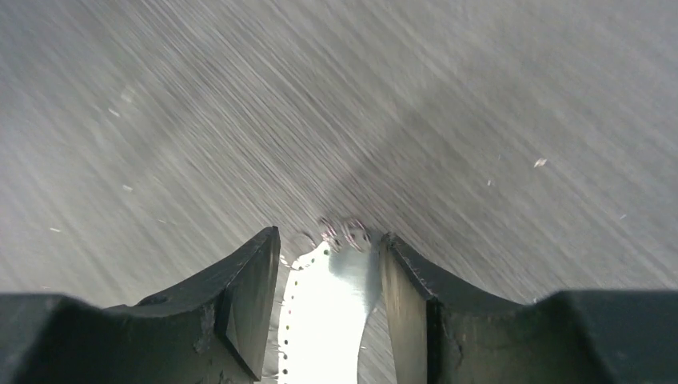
Q1. In this picture, how far from the camera is the spot at pixel column 463, row 139? Answer in inches. Number only.
A1. 7.7

Q2. distance camera the spot at pixel column 395, row 178
Answer in inches. Number only.
A2. 8.1

Q3. Please tell me the depth of the spot at pixel column 306, row 197 as seen from the camera. Answer in inches. Number only.
A3. 8.5

Q4. What's the as-the-crow-flies distance from the spot at pixel column 401, row 122 to the spot at pixel column 395, row 178? Answer in inches. Number only.
A4. 1.3

Q5. Need the farther of the spot at pixel column 401, row 122 and the spot at pixel column 129, row 121 from the camera.
A5. spot at pixel column 129, row 121

